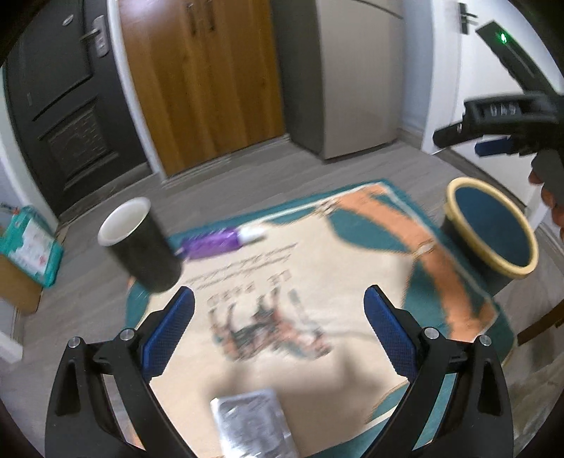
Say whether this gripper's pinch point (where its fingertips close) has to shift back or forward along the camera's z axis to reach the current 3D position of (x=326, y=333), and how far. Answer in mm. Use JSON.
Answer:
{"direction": "forward", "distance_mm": 88}

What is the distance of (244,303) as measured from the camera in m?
0.26

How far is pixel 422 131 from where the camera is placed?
93.1cm

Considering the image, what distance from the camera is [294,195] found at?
2.543 ft

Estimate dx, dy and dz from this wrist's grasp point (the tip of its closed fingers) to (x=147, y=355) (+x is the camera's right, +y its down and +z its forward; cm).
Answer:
(-4.6, 0.9, -7.4)

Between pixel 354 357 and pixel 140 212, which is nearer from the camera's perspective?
pixel 354 357

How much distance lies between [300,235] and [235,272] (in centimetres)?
10.9

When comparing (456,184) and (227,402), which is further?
(456,184)

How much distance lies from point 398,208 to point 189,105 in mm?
783

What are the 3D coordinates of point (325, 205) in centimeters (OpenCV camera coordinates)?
(7.8, -4.3, 36.0)

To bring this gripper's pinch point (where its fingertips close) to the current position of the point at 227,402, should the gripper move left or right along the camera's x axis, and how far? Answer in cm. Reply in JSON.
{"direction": "left", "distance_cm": 5.3}

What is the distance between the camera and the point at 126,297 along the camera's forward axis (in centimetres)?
52.7

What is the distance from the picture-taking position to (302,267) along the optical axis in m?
0.28

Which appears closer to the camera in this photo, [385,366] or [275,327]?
[385,366]

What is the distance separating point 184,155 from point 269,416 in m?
0.90

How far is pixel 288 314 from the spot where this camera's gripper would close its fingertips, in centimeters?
12.7

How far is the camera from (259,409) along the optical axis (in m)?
0.16

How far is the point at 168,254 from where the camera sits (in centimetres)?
26.6

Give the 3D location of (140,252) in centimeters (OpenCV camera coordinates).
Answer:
(-16.4, 2.6, 21.9)

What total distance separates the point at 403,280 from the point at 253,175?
2.505 feet

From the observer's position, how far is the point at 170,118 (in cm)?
67.1

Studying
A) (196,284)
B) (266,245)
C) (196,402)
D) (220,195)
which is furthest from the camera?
(220,195)

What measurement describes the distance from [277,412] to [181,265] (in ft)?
0.79

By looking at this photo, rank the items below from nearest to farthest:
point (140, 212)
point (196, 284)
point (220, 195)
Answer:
point (140, 212), point (196, 284), point (220, 195)

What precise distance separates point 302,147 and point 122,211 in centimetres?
93.4

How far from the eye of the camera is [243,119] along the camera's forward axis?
0.83m

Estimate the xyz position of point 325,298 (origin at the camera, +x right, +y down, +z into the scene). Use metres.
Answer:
(0.056, 0.082, 0.249)
